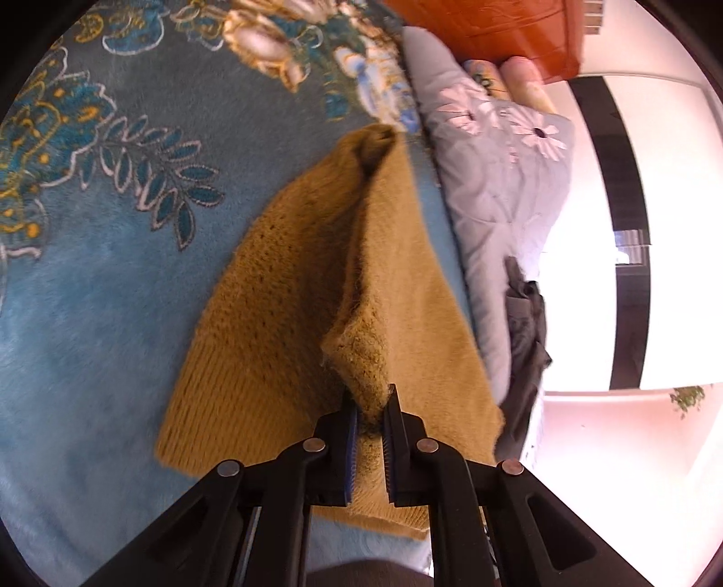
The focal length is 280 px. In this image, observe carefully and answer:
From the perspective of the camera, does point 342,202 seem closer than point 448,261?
Yes

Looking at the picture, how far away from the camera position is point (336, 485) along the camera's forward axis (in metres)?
0.064

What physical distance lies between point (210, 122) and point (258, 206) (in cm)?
7.5

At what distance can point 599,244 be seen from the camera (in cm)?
115.9

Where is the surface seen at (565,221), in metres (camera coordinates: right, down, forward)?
(1.169, -0.550, 1.248)

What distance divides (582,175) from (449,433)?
1.728 m

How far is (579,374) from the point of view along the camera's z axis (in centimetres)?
146.7

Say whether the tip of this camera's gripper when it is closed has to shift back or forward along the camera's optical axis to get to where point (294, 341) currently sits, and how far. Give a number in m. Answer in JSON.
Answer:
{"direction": "forward", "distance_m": 0.036}

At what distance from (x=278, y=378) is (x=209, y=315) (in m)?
0.055

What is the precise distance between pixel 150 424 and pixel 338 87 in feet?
1.142

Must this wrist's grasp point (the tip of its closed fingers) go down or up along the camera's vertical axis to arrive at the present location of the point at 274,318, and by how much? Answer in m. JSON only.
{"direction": "up", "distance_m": 0.033}

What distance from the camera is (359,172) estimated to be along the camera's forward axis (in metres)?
0.198

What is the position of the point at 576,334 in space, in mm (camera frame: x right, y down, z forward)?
(1366, 122, 1412)

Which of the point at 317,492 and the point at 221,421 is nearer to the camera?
the point at 317,492

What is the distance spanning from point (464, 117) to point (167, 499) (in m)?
0.572

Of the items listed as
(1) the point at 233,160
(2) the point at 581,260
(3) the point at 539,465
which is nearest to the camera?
(1) the point at 233,160

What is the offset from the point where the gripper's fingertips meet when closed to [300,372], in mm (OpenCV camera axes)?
(-40, 1, 37)

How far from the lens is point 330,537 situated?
19.1 cm

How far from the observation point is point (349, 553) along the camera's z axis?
8.00 inches

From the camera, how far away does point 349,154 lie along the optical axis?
0.654ft

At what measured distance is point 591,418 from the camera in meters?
2.155

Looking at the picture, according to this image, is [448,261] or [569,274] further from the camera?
[569,274]

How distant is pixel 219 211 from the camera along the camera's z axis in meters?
0.144

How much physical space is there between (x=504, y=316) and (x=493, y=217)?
0.640 ft

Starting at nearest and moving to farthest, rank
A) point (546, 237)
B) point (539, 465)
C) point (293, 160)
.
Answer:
point (293, 160) < point (546, 237) < point (539, 465)

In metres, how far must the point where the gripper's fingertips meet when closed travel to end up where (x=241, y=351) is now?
0.072

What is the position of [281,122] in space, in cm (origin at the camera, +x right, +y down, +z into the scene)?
(-6.8, -15.7, 17.9)
